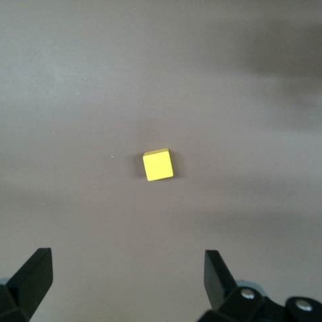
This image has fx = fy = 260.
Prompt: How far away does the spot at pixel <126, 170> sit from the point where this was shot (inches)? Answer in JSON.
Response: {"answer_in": 21.1}

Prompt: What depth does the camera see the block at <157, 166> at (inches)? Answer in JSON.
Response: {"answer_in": 19.0}

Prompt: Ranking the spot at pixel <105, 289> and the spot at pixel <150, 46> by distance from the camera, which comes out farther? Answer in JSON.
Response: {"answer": "spot at pixel <105, 289>"}

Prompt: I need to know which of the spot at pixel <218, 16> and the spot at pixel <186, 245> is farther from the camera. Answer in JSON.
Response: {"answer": "spot at pixel <186, 245>"}

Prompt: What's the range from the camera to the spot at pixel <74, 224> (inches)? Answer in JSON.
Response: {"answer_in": 22.1}

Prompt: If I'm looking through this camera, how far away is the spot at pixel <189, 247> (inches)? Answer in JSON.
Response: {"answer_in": 22.3}

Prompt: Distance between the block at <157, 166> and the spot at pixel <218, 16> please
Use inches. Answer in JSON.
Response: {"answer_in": 11.8}

